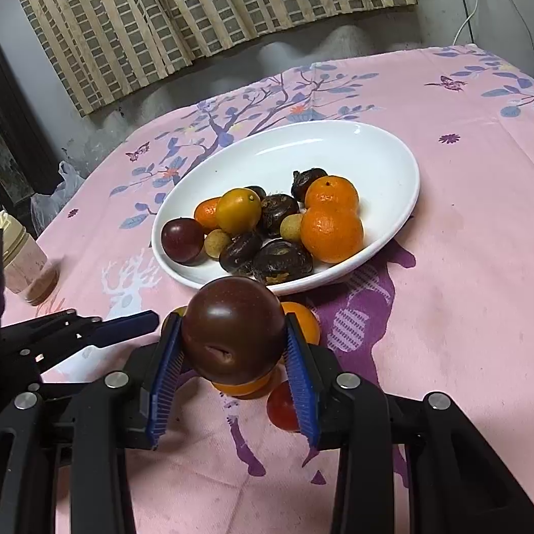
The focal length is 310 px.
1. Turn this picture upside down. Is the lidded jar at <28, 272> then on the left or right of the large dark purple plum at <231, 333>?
Right.
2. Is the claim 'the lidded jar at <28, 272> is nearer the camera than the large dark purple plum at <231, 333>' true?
No.
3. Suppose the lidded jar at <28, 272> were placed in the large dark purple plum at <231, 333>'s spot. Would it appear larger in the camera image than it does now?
Yes.
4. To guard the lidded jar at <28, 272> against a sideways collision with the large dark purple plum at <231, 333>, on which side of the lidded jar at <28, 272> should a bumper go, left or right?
Right.
